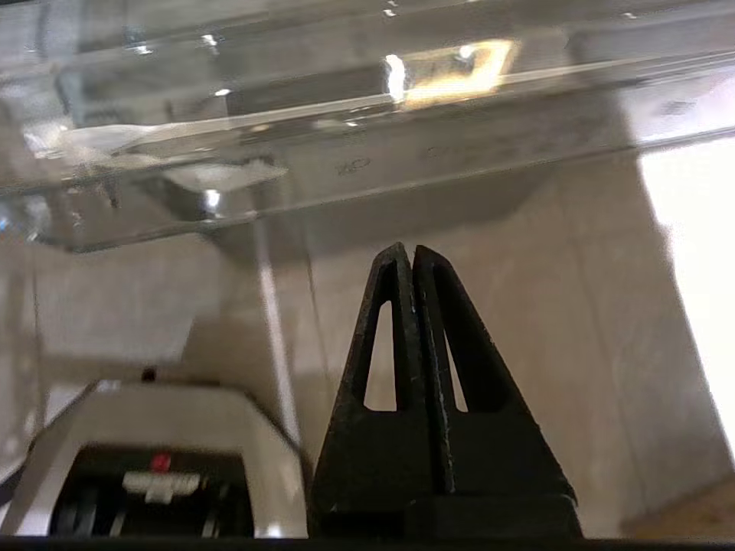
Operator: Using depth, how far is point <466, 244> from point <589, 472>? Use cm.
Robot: about 49.9 cm
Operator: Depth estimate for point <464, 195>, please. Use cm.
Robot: about 104.6 cm
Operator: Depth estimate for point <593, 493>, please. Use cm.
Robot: about 91.6 cm
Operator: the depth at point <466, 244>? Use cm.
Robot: about 102.6 cm
